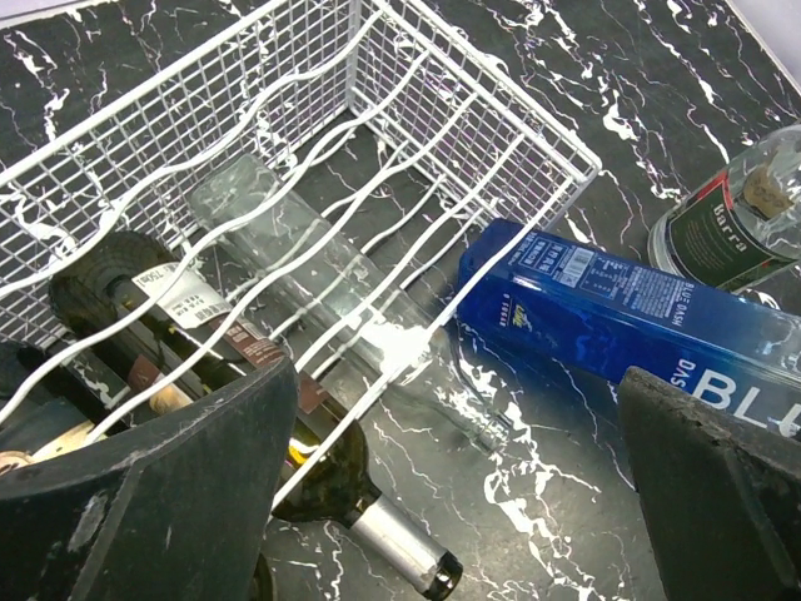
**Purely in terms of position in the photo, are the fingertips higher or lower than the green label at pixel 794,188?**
lower

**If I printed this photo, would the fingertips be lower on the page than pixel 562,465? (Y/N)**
N

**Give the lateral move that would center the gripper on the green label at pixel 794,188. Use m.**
right: 0.218 m

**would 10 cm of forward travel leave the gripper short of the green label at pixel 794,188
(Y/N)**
Y

